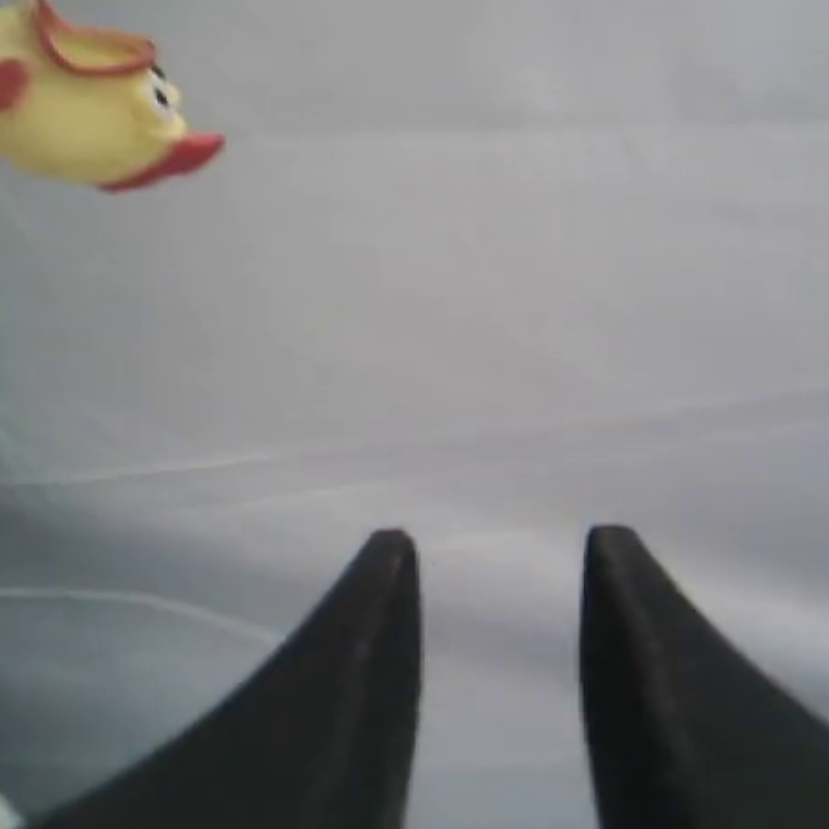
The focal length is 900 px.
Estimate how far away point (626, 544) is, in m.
0.110
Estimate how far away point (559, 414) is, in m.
0.514
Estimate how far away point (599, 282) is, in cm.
46.5
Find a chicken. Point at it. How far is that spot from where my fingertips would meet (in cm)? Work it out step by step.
Where the fingertips would meet: at (499, 590), depth ≈ 12.0 cm
Chicken: at (75, 105), depth ≈ 25.6 cm
Ahead = object depth − fingertip depth = 25.6 − 12.0 = 13.6 cm
Right of the fingertips ≈ -12.0 cm
Down from the fingertips ≈ -10.1 cm
Straight-line distance = √(ahead² + right² + down²) = √(13.6² + (-12.0)² + (-10.1)²) = 20.8 cm
